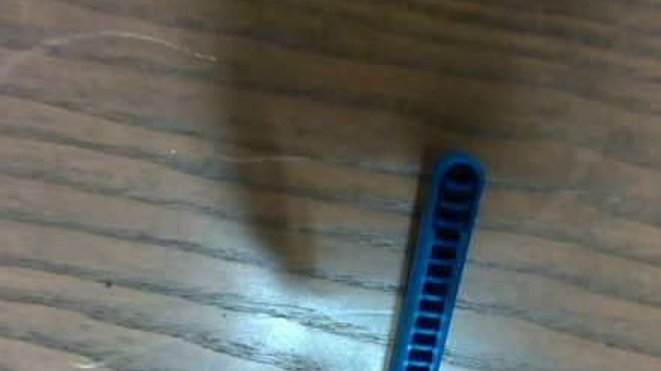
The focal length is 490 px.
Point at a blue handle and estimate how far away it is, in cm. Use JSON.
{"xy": [444, 223], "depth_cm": 11.2}
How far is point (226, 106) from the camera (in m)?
0.108
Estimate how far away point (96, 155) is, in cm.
11.1
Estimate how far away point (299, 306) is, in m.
0.124
